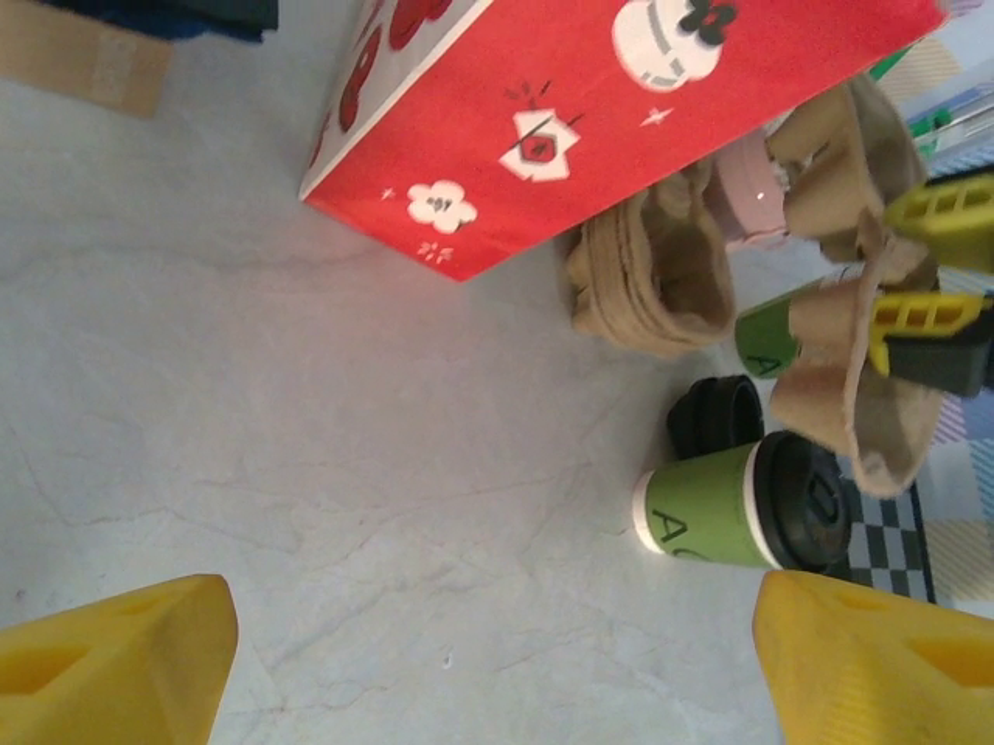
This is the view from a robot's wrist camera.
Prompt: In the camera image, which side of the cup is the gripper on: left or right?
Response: left

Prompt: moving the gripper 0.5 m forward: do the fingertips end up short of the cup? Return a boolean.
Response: false

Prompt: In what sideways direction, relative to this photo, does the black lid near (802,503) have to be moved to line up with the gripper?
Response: left

